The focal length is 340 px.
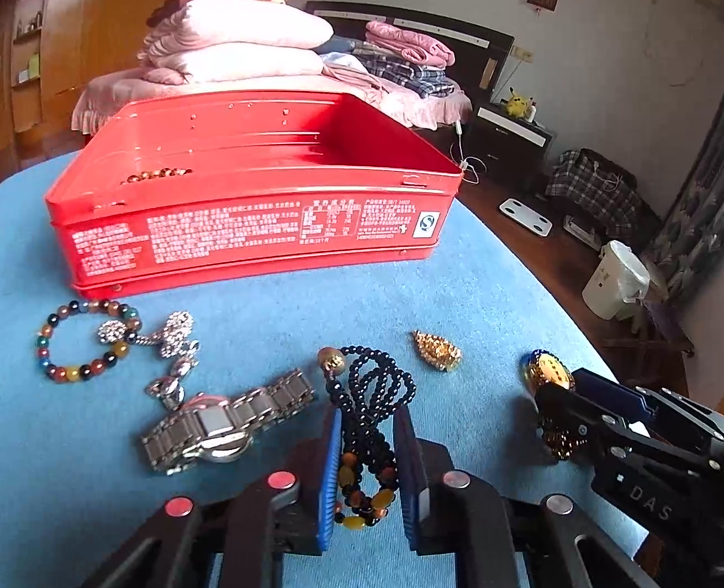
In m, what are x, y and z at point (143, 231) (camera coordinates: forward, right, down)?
(0.144, -0.109, -0.034)

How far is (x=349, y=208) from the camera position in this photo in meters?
0.19

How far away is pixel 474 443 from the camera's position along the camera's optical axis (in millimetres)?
142

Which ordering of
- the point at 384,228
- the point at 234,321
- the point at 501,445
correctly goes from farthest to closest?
the point at 384,228, the point at 234,321, the point at 501,445

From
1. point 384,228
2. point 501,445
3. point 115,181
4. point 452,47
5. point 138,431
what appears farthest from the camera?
point 452,47

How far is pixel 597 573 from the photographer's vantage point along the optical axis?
0.119 ft

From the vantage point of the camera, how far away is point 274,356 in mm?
158

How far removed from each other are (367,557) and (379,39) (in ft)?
6.59

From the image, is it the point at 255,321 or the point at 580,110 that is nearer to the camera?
the point at 255,321

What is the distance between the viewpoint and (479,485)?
66 mm

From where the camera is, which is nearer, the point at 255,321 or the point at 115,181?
the point at 255,321

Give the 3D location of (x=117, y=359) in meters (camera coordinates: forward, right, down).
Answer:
(0.133, -0.121, 0.029)

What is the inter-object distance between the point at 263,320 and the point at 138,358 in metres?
0.07

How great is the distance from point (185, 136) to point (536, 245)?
1.58 meters

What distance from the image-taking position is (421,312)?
0.20m

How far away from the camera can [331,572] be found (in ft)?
0.30

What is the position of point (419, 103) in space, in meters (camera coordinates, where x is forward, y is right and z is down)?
(1.519, 0.286, -0.978)

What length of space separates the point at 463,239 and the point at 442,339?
0.13 m

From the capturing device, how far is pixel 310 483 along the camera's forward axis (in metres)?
0.07

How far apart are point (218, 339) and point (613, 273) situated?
1.44m

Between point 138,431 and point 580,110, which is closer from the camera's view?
point 138,431

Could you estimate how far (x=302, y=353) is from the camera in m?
0.16

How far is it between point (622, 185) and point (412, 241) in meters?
2.15
